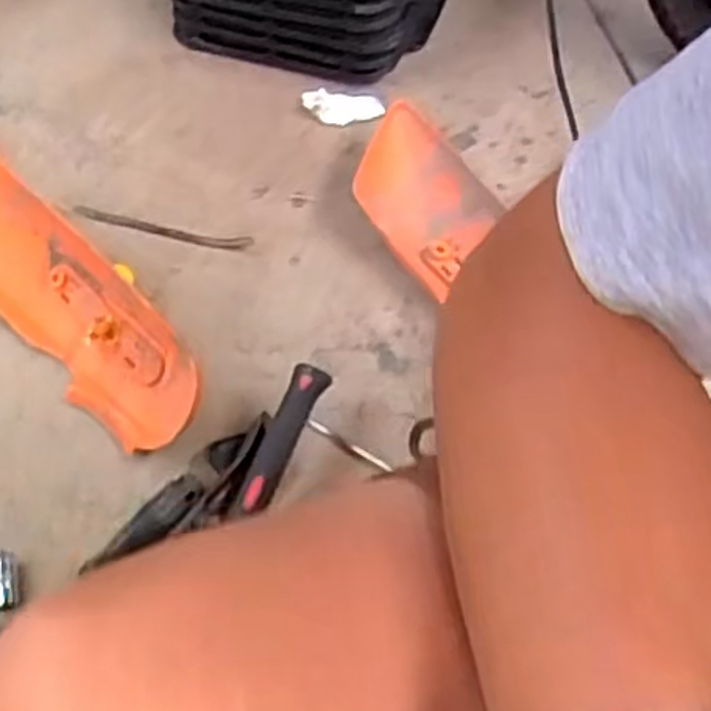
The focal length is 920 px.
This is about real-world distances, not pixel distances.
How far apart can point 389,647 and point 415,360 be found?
56.7cm

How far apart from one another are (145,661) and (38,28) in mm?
945

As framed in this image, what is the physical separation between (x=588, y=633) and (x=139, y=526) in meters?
0.506

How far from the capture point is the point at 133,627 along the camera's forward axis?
234 millimetres

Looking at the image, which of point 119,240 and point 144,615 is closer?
point 144,615

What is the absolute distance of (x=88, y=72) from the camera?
96.7 centimetres

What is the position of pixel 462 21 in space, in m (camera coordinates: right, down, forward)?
(0.124, -0.396, 1.079)

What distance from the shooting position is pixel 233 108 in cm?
95.5

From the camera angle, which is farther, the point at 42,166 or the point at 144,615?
the point at 42,166

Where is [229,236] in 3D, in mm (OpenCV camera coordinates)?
(-120, -114, 858)

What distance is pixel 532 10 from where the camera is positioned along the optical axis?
112.5 centimetres

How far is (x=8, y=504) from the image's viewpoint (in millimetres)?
699

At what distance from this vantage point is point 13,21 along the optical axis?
0.994 meters

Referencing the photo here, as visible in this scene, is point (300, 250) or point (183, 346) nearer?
point (183, 346)

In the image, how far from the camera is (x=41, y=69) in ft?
3.152

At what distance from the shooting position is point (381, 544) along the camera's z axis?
276 millimetres

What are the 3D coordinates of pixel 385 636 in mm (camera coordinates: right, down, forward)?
(6, 73, 253)

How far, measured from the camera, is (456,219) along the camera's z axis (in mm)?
884

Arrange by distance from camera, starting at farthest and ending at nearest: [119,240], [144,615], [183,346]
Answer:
[119,240] > [183,346] > [144,615]

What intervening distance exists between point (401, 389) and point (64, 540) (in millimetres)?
298

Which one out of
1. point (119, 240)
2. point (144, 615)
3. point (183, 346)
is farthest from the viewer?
point (119, 240)

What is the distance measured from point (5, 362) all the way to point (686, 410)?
64.2 centimetres

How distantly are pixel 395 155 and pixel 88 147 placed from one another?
1.039 feet
